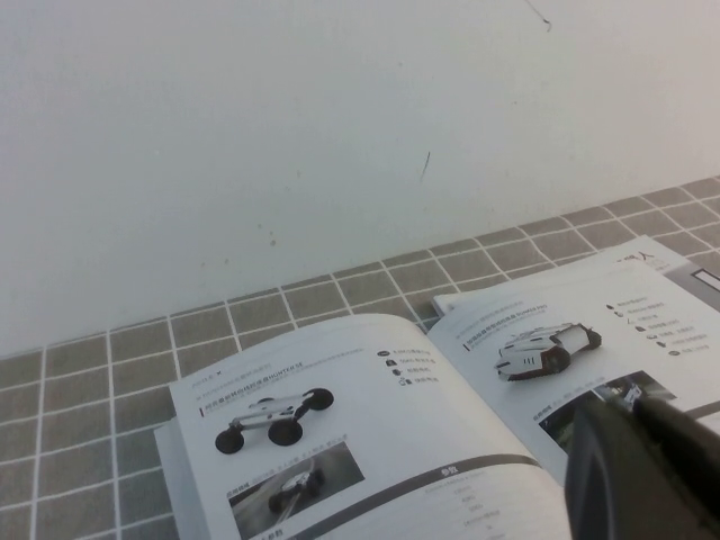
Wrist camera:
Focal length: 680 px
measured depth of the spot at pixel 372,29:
518 millimetres.
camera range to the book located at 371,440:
400 millimetres.
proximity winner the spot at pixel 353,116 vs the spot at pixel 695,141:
The spot at pixel 353,116.
